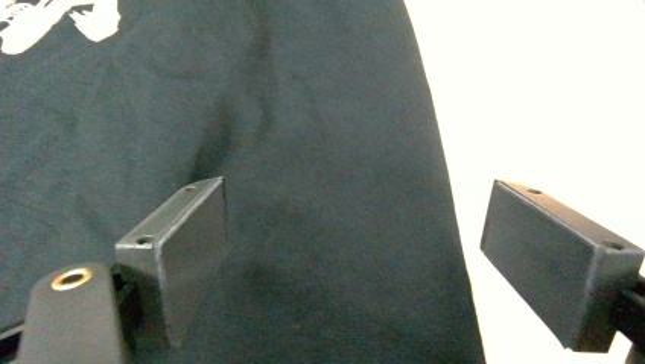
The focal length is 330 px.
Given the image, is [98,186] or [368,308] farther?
[98,186]

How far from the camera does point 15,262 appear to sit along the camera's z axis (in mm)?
112

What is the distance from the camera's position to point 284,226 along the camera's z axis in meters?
0.116

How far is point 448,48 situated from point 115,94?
15.7 cm

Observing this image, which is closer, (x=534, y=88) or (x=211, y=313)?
(x=211, y=313)

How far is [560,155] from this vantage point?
12.7 centimetres

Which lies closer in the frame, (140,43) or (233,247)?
(233,247)

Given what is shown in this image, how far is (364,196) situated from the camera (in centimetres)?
12.1

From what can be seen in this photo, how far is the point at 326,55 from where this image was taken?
0.158m

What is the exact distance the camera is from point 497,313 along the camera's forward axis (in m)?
0.101

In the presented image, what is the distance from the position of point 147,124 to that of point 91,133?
0.080 feet

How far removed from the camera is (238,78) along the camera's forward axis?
151 millimetres

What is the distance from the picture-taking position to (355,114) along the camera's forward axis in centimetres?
14.0

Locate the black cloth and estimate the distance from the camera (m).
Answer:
(304, 188), 0.123 m

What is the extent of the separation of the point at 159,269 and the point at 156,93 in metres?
0.111

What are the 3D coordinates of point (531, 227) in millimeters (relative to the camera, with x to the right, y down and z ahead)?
(47, 11, 74)

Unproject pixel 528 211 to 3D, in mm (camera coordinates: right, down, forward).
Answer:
(47, 7, 75)

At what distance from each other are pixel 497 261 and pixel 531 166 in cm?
5.2
